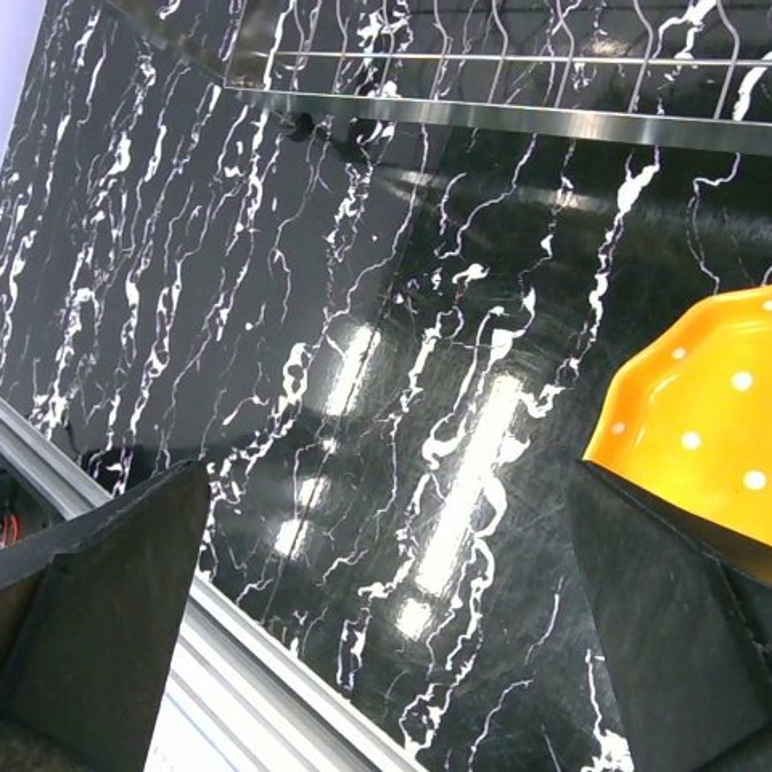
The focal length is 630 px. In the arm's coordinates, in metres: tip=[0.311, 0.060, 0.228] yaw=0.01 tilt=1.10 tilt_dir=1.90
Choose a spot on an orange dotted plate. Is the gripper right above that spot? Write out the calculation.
Orange dotted plate: at (756, 417)
Spot straight below the gripper: (608, 476)
Error right in the picture ~ 0.072 m
Error up in the picture ~ 0.025 m
Picture right, in the arm's axes = (cos(yaw), sin(yaw)) = (cos(0.01), sin(0.01)) = (1.000, 0.010)
Picture up, in the arm's axes = (-sin(yaw), cos(yaw)) = (-0.010, 1.000)
Move = error right * picture right + error up * picture up = 0.072 * (1.000, 0.010) + 0.025 * (-0.010, 1.000) = (0.072, 0.026) m
Target = tip + move = (0.311, 0.060) + (0.072, 0.026) = (0.383, 0.086) m
Distance to move = sqrt(0.072**2 + 0.026**2) = 0.077 m
Lined up (within 0.02 m)? 0.077 >= 0.02, so no
